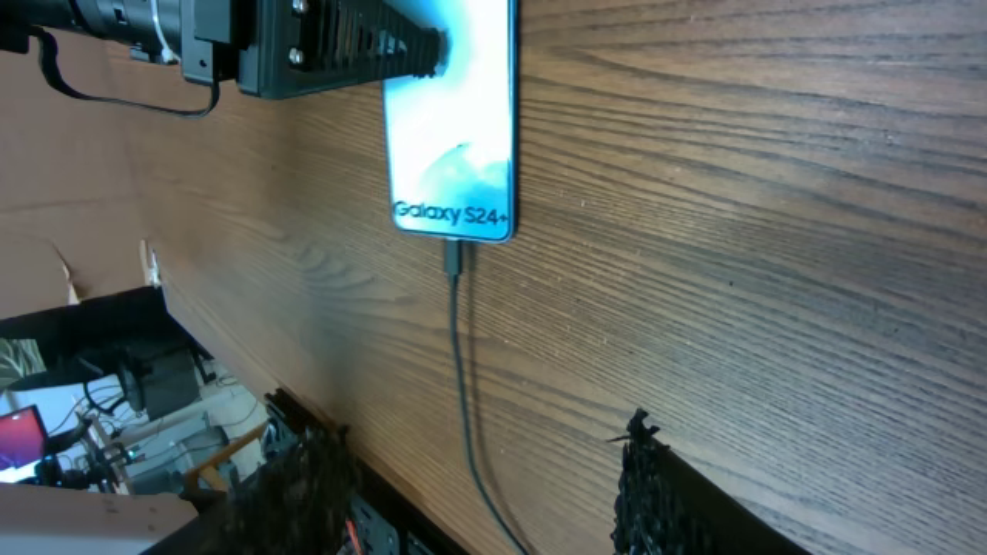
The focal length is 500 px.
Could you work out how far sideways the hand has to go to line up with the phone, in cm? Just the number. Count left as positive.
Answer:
+2.2
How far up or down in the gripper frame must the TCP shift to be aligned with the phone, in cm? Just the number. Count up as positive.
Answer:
+3.3
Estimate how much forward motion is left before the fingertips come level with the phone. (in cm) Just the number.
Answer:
20.9
